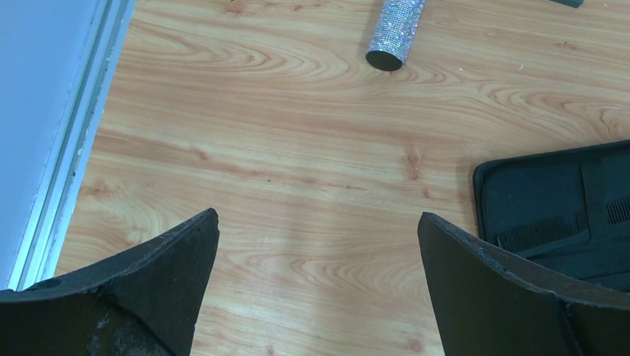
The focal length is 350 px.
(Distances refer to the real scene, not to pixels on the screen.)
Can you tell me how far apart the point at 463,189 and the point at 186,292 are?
298 mm

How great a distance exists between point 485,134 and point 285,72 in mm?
215

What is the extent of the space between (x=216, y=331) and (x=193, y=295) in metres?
0.23

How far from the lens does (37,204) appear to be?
39.3cm

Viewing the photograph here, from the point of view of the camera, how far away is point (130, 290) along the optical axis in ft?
0.26

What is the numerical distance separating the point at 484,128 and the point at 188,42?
32.2cm

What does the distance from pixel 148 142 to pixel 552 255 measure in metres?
0.41

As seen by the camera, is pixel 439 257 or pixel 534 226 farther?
pixel 534 226

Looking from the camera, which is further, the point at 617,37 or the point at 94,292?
the point at 617,37

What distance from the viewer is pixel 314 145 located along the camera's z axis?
13.97 inches

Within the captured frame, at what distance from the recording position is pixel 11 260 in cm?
38.1

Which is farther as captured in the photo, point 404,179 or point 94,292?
point 404,179

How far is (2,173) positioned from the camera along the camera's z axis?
0.35m

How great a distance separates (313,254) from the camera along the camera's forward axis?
33.5 cm

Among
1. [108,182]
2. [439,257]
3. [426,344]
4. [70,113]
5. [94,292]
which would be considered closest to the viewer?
[94,292]

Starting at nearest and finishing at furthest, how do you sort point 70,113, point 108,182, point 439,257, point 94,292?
point 94,292
point 439,257
point 108,182
point 70,113

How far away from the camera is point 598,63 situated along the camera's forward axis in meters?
0.37

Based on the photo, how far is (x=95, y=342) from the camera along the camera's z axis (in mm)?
68

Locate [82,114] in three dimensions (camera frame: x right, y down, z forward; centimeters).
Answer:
(-26.3, -7.2, 40.0)

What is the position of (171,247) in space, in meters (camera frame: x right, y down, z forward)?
(-0.041, 0.020, 0.102)

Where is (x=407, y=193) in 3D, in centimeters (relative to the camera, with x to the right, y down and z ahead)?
(9.1, 1.5, 34.4)

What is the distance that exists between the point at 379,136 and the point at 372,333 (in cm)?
18.8

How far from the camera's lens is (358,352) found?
318mm
